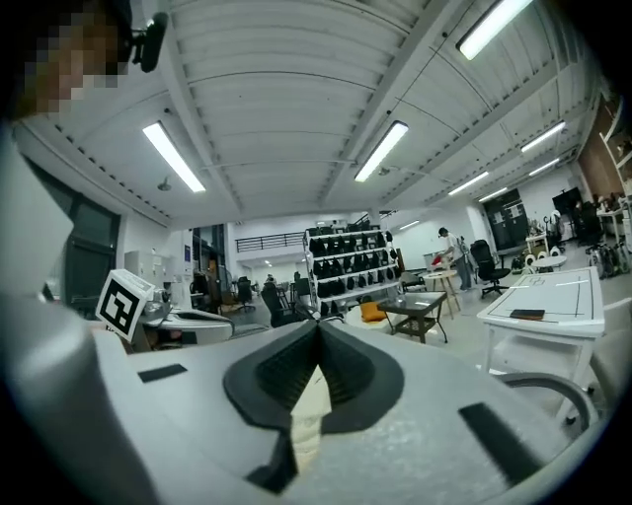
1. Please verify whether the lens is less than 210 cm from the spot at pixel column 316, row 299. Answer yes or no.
No.
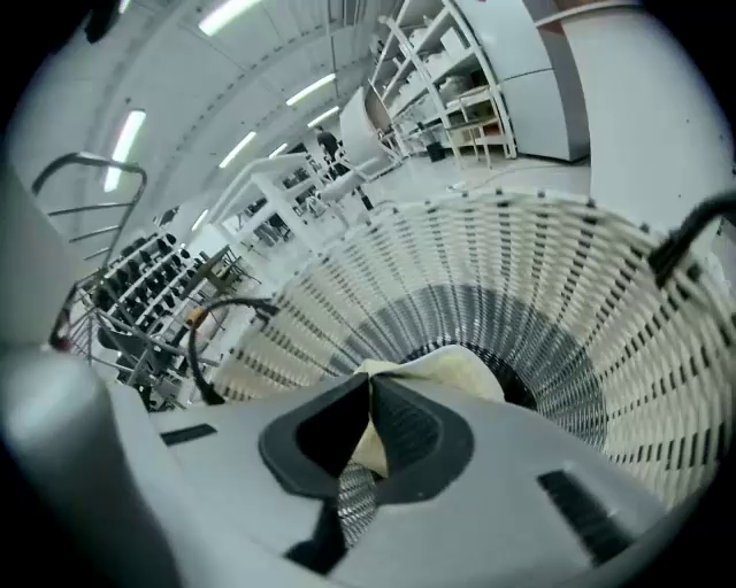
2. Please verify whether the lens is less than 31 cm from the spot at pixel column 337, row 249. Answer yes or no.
Yes.
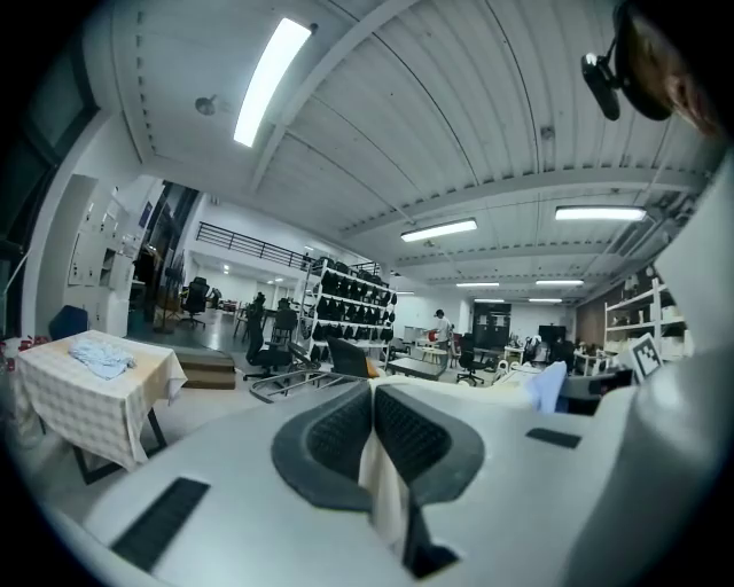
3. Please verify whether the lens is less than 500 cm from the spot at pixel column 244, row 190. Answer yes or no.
Yes.
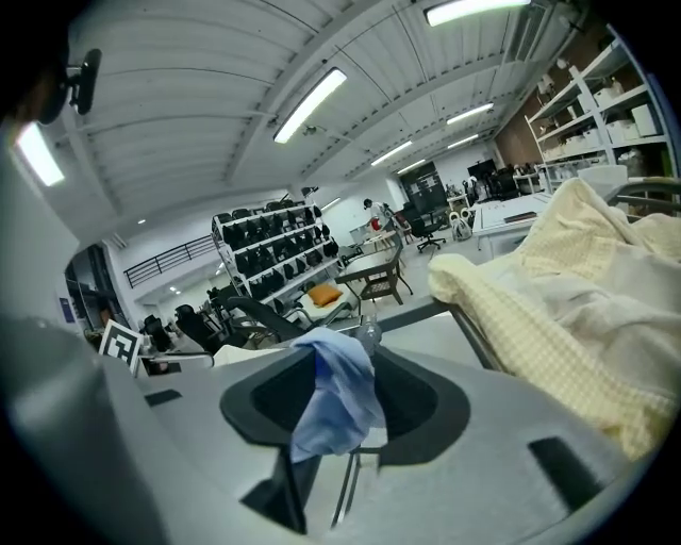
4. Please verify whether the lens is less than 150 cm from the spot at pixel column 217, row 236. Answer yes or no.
No.
